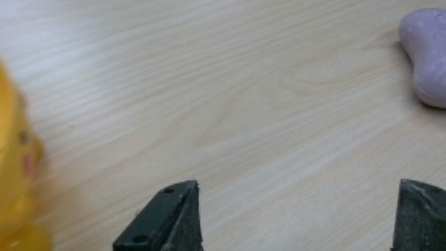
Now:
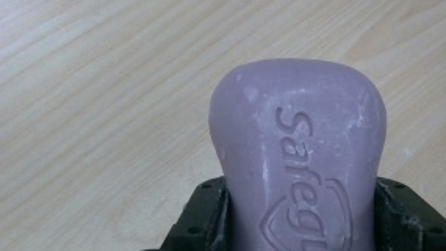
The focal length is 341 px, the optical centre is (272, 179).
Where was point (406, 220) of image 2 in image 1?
on the gripper
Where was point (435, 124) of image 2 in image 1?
out of view
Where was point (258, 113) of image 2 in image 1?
out of view
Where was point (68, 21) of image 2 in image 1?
out of view
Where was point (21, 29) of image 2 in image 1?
out of view
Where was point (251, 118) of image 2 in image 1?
out of view
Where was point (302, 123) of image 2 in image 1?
out of view
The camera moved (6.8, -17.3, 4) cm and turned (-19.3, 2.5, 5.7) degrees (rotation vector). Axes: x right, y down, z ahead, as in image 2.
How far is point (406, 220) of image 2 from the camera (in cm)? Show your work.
In image 1: it moves with the camera, so can't triangulate
Estimated depth ≈ 7.5 cm
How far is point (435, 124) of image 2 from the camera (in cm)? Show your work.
In image 1: out of view, so can't triangulate
Estimated depth ≈ 19.4 cm
